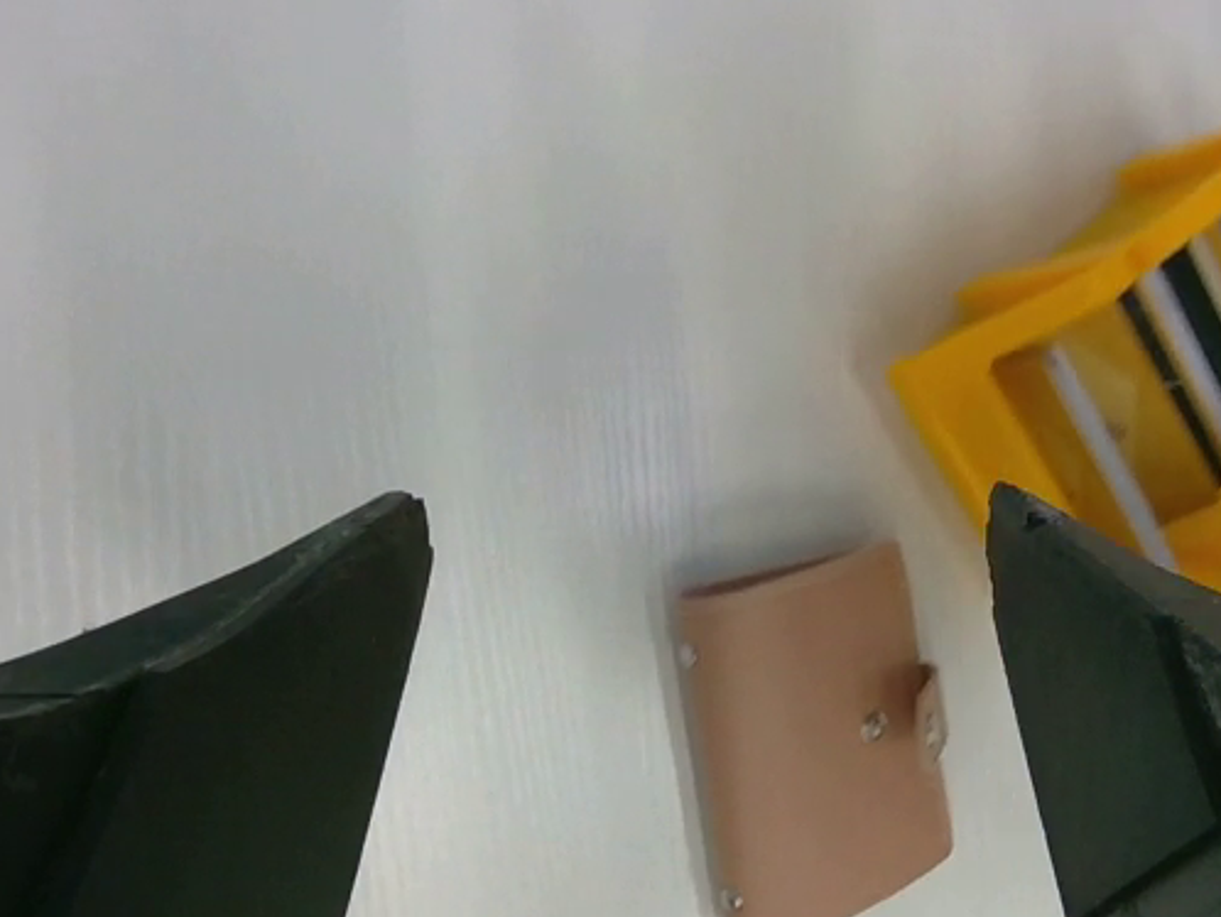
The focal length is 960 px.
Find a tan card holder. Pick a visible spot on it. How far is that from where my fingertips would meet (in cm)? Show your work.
Where the fingertips would meet: at (702, 515), depth ~ 14.9 cm
Tan card holder: at (817, 709), depth ~ 28.6 cm
Ahead = object depth - fingertip depth = 28.6 - 14.9 = 13.7 cm
Right of the fingertips ~ 3.5 cm
Down from the fingertips ~ 7.6 cm
Straight-line distance = sqrt(ahead**2 + right**2 + down**2) = sqrt(13.7**2 + 3.5**2 + 7.6**2) = 16.1 cm
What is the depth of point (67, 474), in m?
0.231
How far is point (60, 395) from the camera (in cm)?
23.1
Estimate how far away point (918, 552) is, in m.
0.321
